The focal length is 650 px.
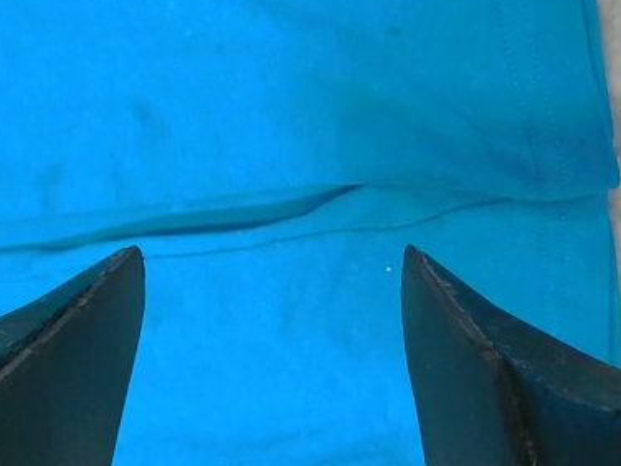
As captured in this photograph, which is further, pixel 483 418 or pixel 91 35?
pixel 91 35

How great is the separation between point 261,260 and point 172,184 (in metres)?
0.041

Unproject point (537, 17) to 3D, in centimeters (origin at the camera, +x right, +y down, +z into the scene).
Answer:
(6.6, -6.2, 18.5)

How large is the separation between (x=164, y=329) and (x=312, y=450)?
0.242ft

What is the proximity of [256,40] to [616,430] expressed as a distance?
0.171 meters

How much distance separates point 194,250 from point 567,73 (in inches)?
5.30

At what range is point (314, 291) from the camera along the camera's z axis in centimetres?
23.0

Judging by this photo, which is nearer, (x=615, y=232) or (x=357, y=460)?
(x=615, y=232)

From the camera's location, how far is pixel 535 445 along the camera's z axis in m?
0.068

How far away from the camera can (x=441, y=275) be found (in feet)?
0.407

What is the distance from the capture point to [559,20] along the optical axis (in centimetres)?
18.5

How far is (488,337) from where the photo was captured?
94 millimetres

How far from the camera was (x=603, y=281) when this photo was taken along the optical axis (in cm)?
21.3

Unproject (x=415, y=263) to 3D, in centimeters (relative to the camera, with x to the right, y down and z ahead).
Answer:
(2.1, 0.6, 13.2)

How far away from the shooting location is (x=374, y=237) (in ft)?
0.718

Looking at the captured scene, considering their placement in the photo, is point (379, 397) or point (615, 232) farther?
point (379, 397)

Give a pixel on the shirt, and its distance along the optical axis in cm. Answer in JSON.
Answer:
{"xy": [294, 108], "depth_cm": 20.5}

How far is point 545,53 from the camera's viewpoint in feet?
0.618
